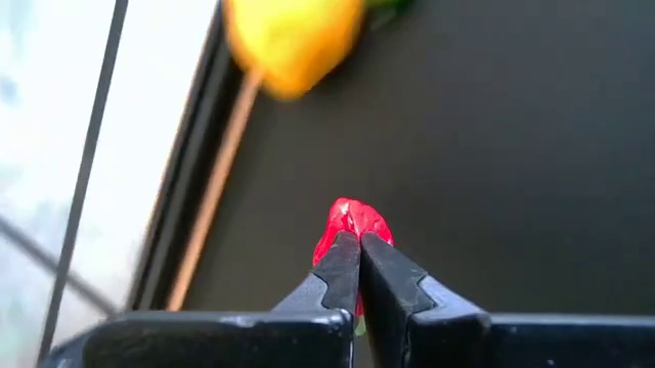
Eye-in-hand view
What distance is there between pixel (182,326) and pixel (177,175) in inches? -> 6.9 inches.
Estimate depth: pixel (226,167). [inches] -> 7.9 inches.
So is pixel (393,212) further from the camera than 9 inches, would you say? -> No.
